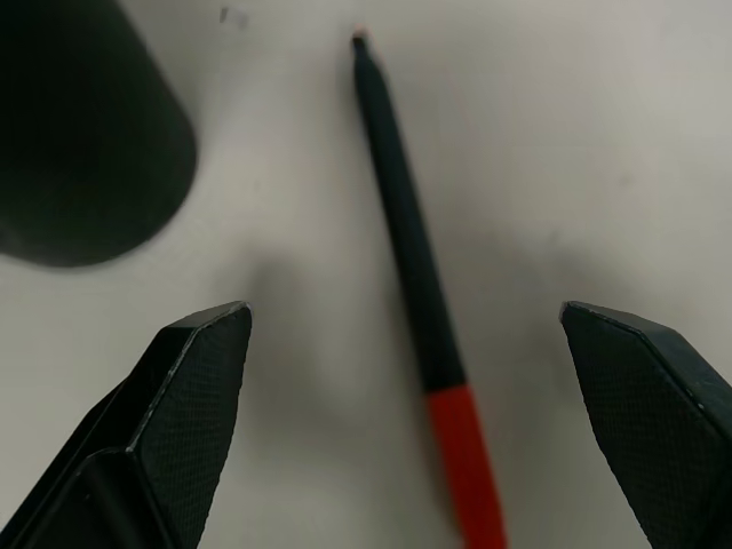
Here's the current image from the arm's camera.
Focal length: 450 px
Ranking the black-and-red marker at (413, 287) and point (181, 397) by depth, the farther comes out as the black-and-red marker at (413, 287).
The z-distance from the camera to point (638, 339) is 7.2 cm.
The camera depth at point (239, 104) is 12.3 cm.
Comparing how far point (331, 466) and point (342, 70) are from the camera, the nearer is point (331, 466).
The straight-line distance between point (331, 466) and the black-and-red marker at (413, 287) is 4.4 cm.
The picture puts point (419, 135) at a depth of 11.8 cm.
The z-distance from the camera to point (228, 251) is 11.5 cm.
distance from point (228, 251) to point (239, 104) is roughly 4.1 cm
